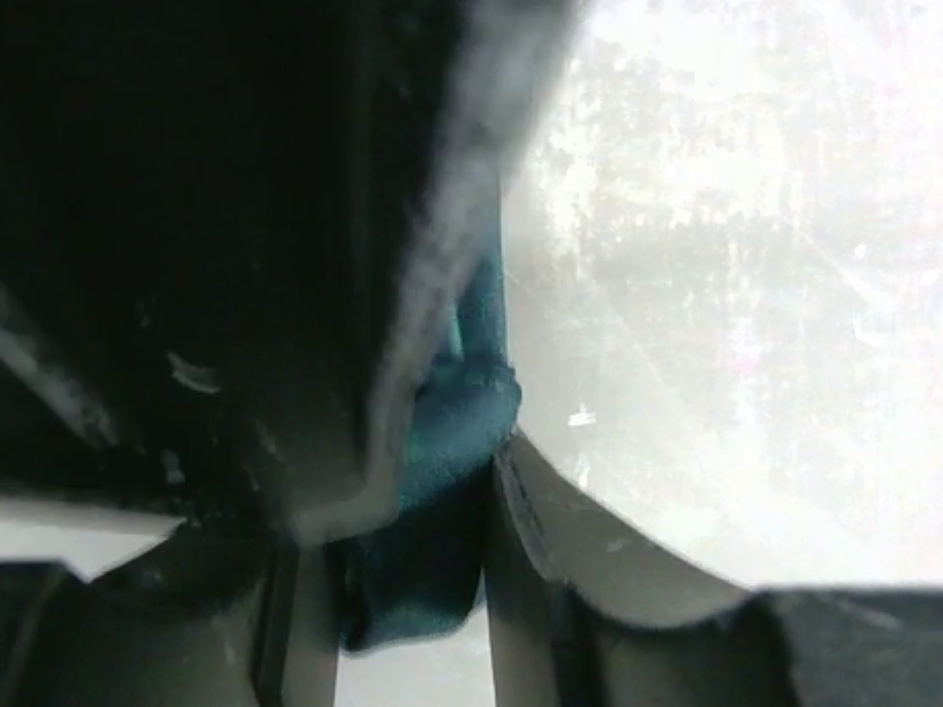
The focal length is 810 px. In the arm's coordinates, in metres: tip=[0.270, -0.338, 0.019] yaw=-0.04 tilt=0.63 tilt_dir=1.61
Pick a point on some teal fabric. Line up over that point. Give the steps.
Teal fabric: at (409, 576)
Going straight down, the gripper lands at: (414, 425)
Gap right in the image ≈ 0.002 m
Gap up in the image ≈ -0.015 m
Image right, in the arm's axes = (cos(yaw), sin(yaw)) = (cos(-0.04), sin(-0.04)) = (0.999, -0.040)
Image up, in the arm's axes = (-sin(yaw), cos(yaw)) = (0.040, 0.999)
Move = gap right · image right + gap up · image up = 0.002 · (0.999, -0.040) + (-0.015) · (0.040, 0.999) = (0.001, -0.015) m
New position = tip + move = (0.270, -0.338) + (0.001, -0.015) = (0.271, -0.353) m
Length of the move = √(0.001² + (-0.015)²) = 0.015 m
Lined up to begin with (within 0.02 m)? 0.015 < 0.02, so yes
